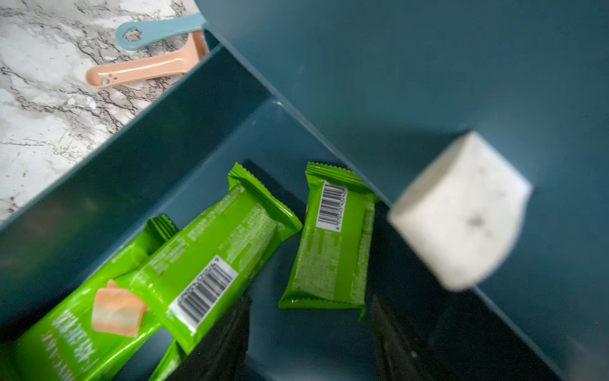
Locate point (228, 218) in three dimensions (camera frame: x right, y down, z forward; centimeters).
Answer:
(-4.1, 1.4, 11.2)

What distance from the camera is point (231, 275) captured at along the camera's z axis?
0.102 meters

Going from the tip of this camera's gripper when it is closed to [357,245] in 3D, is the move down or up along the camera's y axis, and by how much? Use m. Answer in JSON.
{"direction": "up", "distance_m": 0.022}

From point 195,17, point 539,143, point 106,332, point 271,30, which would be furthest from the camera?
point 195,17

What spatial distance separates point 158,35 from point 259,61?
22.0 centimetres

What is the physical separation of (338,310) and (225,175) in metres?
0.102

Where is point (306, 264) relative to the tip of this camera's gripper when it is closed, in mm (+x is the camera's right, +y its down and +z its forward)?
(0, -14, 16)

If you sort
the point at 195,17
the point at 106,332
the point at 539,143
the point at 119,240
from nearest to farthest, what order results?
the point at 539,143, the point at 106,332, the point at 119,240, the point at 195,17

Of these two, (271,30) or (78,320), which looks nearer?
(271,30)

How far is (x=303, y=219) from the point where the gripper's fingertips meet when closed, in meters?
0.047

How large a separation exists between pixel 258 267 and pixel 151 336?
59 mm

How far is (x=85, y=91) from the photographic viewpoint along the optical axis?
218 millimetres

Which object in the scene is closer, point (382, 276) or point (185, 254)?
point (185, 254)

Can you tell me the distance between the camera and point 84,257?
0.111 metres

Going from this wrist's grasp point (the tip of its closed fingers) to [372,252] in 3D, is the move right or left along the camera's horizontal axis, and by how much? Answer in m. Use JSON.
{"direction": "right", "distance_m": 0.042}

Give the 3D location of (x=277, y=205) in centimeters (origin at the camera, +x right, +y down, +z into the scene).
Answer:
(-1.6, 0.8, 11.7)

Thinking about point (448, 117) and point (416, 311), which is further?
point (416, 311)

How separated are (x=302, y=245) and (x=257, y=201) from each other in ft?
0.112

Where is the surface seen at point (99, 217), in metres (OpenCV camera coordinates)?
(-0.102, 0.013, 0.105)

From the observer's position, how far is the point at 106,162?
93 mm

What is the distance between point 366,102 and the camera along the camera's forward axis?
0.192 ft

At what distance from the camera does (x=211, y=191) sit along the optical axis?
0.439 feet

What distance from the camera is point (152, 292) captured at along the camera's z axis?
90mm

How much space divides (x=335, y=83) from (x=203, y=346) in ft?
0.273

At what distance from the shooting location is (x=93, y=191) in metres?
0.096

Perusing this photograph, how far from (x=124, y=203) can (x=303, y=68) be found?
11.4 centimetres

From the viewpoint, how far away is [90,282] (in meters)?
0.103
